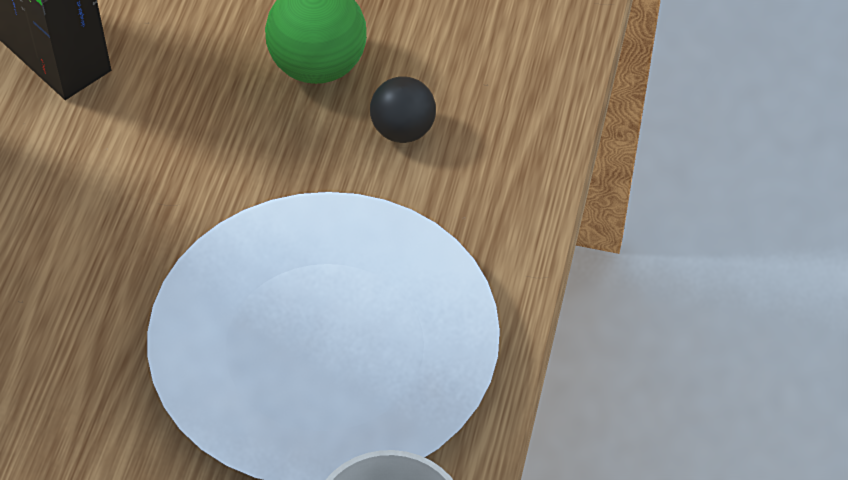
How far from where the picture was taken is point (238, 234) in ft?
3.56

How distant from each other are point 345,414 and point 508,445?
0.315ft

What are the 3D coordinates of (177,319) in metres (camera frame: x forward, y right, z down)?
(1.050, -0.146, 0.047)

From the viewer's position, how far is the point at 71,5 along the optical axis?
111.6 cm

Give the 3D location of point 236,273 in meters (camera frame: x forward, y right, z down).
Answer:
(1.076, -0.114, 0.020)

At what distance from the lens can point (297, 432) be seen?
3.332 feet

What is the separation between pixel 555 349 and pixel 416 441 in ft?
2.60

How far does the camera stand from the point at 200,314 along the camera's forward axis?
1.06 metres

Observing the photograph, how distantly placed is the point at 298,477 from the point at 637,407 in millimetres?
808

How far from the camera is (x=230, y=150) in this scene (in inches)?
45.10

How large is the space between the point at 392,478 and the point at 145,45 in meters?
0.41

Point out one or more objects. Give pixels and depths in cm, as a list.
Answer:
- plate (322,335): 105.6 cm

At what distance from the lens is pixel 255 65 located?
1189 millimetres

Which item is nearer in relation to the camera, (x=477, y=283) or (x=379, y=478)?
(x=379, y=478)

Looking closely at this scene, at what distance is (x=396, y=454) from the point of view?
92.0cm

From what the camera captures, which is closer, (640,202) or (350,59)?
(350,59)

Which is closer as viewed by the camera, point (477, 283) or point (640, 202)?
point (477, 283)

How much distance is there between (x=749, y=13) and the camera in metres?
2.06
